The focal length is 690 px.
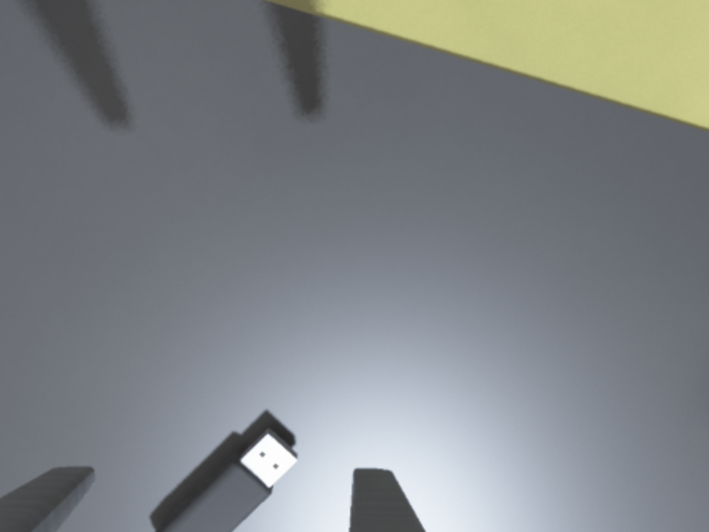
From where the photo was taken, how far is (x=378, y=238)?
7.78 inches

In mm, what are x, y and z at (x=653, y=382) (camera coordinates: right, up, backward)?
(92, -36, -209)

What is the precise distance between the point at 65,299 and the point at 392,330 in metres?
0.09

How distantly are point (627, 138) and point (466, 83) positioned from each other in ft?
0.16

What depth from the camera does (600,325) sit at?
0.674 ft

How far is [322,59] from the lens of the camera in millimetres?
188

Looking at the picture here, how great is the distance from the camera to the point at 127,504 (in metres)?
0.21

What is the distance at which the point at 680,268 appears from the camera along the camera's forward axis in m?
0.20

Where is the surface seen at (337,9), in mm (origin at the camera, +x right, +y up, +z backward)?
(-5, 70, -188)

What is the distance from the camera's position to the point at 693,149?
19.8 centimetres

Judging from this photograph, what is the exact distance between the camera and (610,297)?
20.4cm

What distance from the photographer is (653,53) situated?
19.5cm

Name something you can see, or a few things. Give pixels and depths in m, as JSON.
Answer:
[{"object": "USB stick", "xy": [220, 503], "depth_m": 0.198}]
